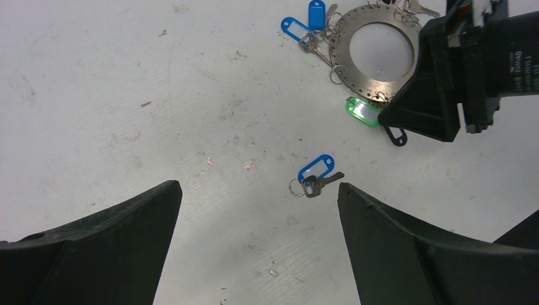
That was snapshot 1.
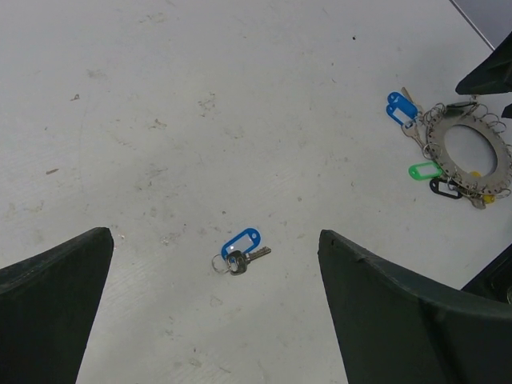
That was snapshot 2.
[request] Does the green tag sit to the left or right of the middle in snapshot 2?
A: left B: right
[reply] B: right
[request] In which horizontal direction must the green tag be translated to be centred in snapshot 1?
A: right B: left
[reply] B: left
